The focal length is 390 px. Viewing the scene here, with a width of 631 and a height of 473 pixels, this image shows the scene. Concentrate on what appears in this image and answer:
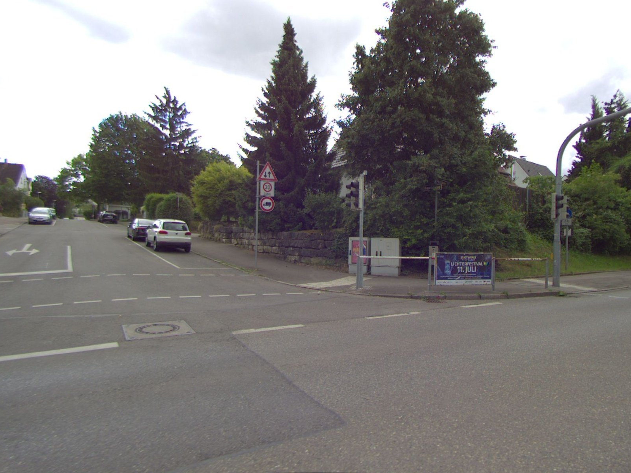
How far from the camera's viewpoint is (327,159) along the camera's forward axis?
22.9 meters

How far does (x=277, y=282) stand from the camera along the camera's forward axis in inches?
473

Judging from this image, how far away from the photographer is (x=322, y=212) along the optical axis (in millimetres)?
18368

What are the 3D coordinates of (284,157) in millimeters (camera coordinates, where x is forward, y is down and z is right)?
(20904, -4062, -1645)

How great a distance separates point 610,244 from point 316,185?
58.6 ft

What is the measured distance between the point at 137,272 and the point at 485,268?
10.6 meters

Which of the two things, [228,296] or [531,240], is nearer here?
[228,296]

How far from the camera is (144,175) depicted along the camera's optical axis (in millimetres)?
56763

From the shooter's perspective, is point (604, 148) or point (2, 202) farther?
point (2, 202)

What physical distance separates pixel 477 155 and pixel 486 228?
3549mm

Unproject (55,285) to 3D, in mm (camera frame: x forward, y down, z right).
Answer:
(9651, 1165, -6415)

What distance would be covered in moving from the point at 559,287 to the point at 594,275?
5320mm

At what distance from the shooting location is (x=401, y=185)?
15.1 m

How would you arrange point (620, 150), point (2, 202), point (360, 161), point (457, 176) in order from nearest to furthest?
point (457, 176), point (360, 161), point (620, 150), point (2, 202)

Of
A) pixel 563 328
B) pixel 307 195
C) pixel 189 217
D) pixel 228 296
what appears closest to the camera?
pixel 563 328

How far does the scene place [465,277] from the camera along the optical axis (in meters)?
11.4

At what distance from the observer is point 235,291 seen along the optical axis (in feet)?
32.1

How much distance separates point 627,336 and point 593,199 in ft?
67.6

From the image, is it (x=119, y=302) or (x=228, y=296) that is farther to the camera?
(x=228, y=296)

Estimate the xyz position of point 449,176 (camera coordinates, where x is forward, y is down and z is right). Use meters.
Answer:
(14.88, -2.22, 5.16)

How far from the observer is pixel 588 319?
7.56 metres

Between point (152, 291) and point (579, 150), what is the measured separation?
34.2 meters

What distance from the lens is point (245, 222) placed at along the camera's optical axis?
21776mm
